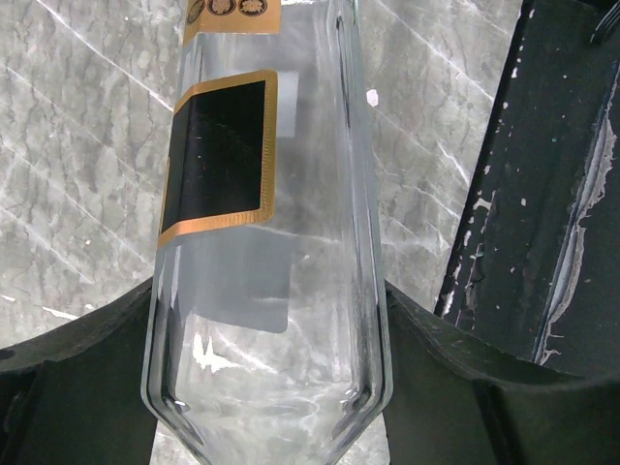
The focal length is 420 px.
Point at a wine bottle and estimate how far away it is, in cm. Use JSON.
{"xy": [268, 383], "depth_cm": 10.5}
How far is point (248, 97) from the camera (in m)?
0.127
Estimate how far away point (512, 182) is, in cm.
25.1
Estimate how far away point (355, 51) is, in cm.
14.0
